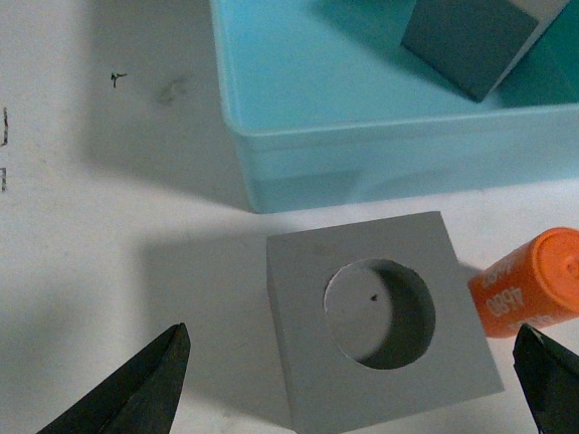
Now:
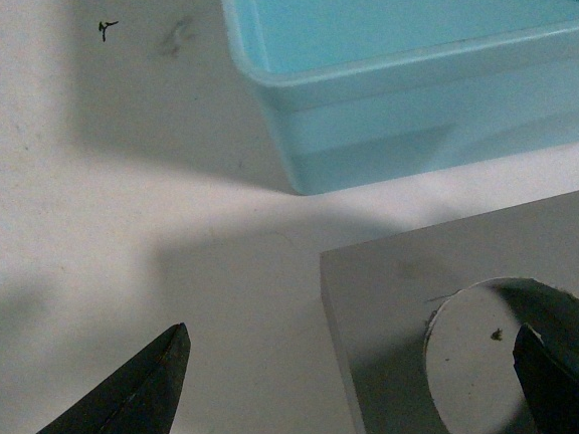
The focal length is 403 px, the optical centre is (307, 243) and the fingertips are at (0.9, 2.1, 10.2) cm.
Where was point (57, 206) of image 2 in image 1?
[66, 206]
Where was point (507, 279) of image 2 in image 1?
[378, 261]
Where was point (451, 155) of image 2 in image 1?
[365, 192]
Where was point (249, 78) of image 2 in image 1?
[230, 129]
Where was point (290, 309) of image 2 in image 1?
[243, 293]
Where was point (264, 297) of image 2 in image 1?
[225, 284]
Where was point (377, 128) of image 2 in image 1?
[314, 167]
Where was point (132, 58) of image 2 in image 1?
[136, 102]
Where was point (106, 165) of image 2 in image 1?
[108, 179]
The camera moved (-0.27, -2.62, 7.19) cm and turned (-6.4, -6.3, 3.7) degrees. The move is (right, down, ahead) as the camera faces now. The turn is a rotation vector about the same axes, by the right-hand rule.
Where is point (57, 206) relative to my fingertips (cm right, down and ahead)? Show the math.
In image 1: (66, 206)
Lens distortion: small
With the camera's turn undone = (66, 206) rotated by (6.4, 6.3, -3.7) degrees = (117, 177)
Parallax in x = 117 - 57 = 60 px
Pixels from centre = 117 - 307 = -190 px
Depth = (focal length * move right - pixels from centre * move ahead) / parallax = (403 * (-0.27) - (-190) * 7.19) / 60 = (-108.81 - (-1366.1)) / 60 = 1257.29 / 60 = 21.0 cm
Right of the camera ~ -13.2 cm
Down from the camera ~ -2.0 cm
From the fingertips = (right, down, depth) - fingertips = (-13.2, -2.0, 21.0) - (0.9, 2.1, 10.2) = (-14.1, -4.1, 10.8) cm
If I closed now, would that point be between the fingertips? no
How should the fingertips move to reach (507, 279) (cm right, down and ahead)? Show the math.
In image 1: (378, 261)
Lens distortion: small
With the camera's turn undone = (378, 261) rotated by (6.4, 6.3, -3.7) degrees = (425, 210)
Parallax in x = 425 - 507 = -82 px
Pixels from centre = 425 - 307 = 118 px
Depth = (focal length * move right - pixels from centre * move ahead) / parallax = (403 * (-0.27) - 118 * 7.19) / (-82) = (-108.81 - 848.42) / (-82) = -957.23 / (-82) = 11.7 cm
Right of the camera = (x - centre x) * depth / focal length = (507 - 307) * 11.7 / 403 = 5.8 cm
Down from the camera = (y - centre y) * depth / focal length = (279 - 243) * 11.7 / 403 = 1.0 cm
From the fingertips = (right, down, depth) - fingertips = (5.8, 1.0, 11.7) - (0.9, 2.1, 10.2) = (4.9, -1.1, 1.5) cm
If I closed now, would that point be between the fingertips? no
